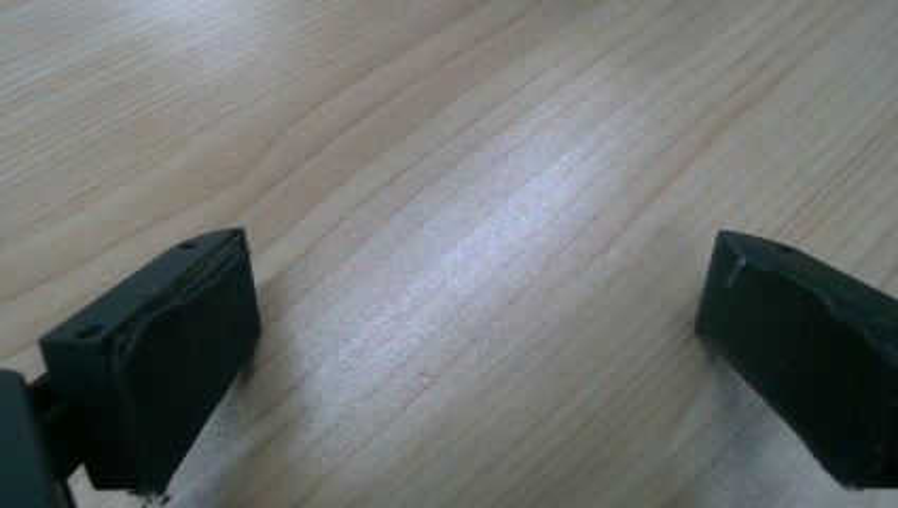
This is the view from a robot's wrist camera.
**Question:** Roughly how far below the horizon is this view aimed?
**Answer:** Approx. 68°

